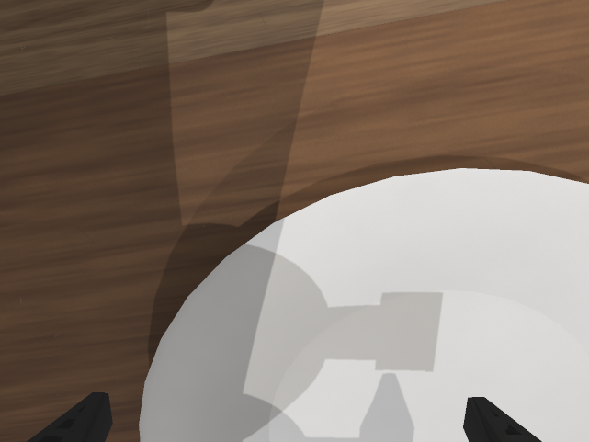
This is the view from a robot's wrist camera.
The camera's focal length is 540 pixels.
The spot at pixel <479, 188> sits 17.6 cm from the camera.
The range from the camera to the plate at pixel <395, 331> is 21.2 cm.
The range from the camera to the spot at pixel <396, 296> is 20.6 cm.
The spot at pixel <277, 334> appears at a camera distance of 20.8 cm.
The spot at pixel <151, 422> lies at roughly 21.3 cm from the camera.
